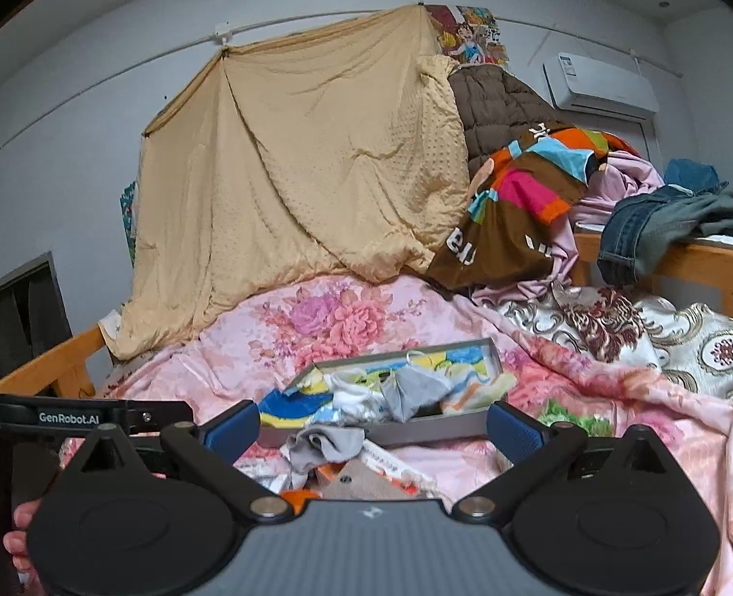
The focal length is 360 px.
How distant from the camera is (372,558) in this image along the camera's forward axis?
4.2 centimetres

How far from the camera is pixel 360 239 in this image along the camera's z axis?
3.183 ft

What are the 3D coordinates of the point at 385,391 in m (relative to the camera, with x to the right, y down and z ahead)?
(0.021, 0.106, 0.395)

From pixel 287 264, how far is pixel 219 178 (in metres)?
0.425

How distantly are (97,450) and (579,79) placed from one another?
6.355 feet

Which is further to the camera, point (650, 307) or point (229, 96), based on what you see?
point (229, 96)

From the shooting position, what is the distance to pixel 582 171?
1.975 ft

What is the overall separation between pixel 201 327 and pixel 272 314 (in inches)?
8.36

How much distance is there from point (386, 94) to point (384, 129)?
16.8 centimetres

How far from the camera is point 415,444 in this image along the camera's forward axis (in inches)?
16.30

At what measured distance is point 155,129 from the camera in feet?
3.761

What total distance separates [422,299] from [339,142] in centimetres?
68.4

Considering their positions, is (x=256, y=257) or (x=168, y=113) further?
(x=168, y=113)

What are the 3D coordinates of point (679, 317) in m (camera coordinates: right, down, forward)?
(0.406, 0.018, 0.327)

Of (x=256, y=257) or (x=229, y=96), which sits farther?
(x=229, y=96)

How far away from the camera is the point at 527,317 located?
2.064ft

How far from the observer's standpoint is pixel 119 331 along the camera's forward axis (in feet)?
2.446

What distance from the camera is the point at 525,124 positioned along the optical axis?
886 mm

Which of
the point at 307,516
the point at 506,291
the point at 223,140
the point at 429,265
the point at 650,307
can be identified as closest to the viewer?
the point at 307,516

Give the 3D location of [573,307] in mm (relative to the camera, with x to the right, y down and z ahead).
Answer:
(337, 11, 507)

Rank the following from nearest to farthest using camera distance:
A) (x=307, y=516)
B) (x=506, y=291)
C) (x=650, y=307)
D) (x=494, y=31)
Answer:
(x=307, y=516) → (x=650, y=307) → (x=506, y=291) → (x=494, y=31)

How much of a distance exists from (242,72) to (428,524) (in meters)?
1.545

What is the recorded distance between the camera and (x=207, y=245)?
40.25 inches
